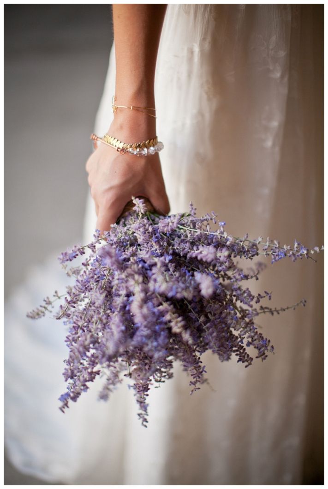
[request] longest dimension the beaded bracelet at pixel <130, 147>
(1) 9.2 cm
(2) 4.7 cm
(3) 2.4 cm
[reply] 1
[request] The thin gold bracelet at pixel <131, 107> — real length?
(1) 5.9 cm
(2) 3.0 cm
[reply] 1
